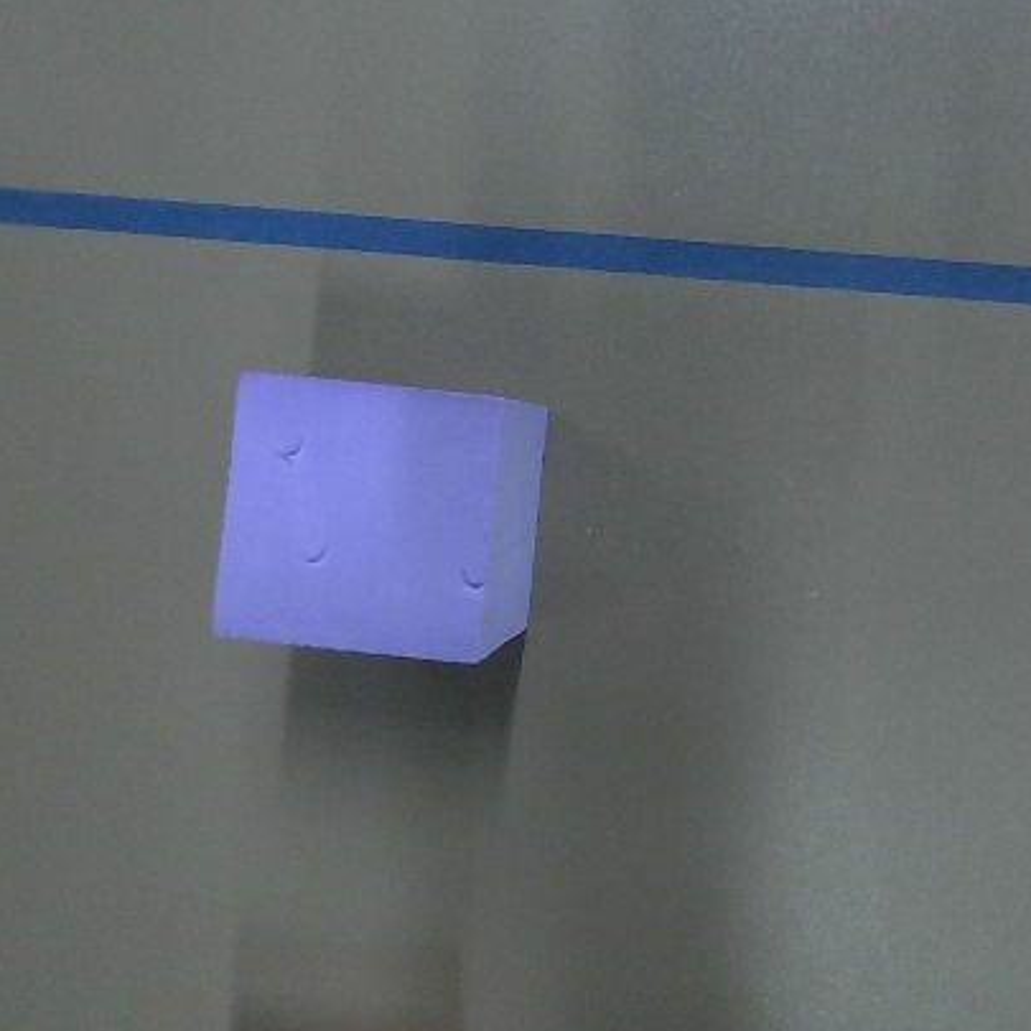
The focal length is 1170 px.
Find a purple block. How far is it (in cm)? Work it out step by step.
Pixel: (385, 502)
Endpoints: (227, 502), (534, 535)
Apparent size = sqrt((534 - 227)^2 + (535 - 502)^2) = 309 px
Real size: about 7.5 cm
Distance from the camera = focal length * real size / apparent size = 1170 * 7.5 / 309 = 28.4 cm
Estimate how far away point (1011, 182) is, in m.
0.316
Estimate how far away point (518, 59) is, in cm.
32.3
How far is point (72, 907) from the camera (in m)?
0.326
